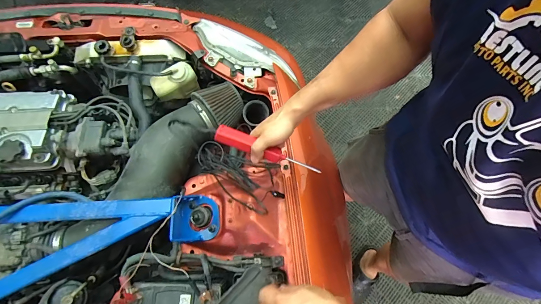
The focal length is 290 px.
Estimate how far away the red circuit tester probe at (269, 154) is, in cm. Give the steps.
Edges: (215, 131), (320, 170)
Actual size ≈ 21.7 cm
Size in the image = √((320 - 215)² + (170 - 131)²) = 112 px
Depth = focal length · actual size / size in the image = 290 · 21.7 / 112 = 56.2 cm
